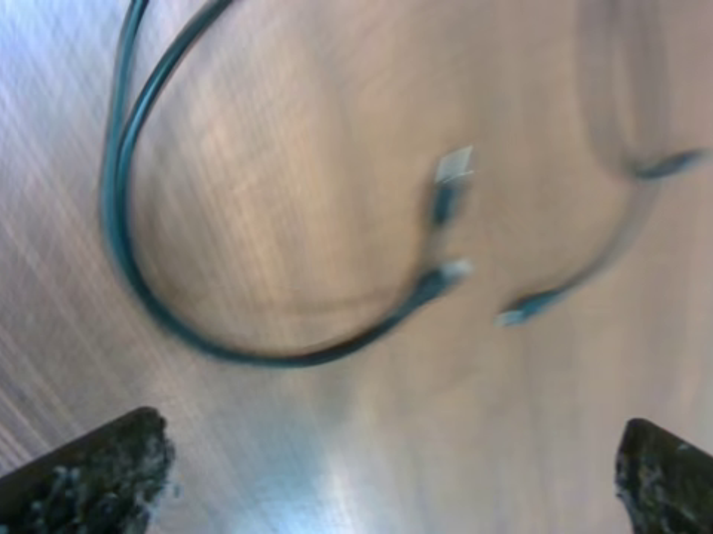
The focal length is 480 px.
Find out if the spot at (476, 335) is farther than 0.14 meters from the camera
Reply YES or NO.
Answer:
YES
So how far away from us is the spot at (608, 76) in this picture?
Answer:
around 0.261 meters
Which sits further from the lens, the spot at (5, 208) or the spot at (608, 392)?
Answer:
the spot at (608, 392)
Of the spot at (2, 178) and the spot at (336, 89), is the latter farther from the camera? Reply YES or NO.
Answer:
YES
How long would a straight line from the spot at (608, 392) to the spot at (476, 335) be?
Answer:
around 0.177 meters
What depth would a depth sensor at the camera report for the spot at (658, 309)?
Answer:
around 0.368 meters
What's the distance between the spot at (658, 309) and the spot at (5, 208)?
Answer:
around 0.413 meters
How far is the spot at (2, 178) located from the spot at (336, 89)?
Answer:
around 0.106 meters
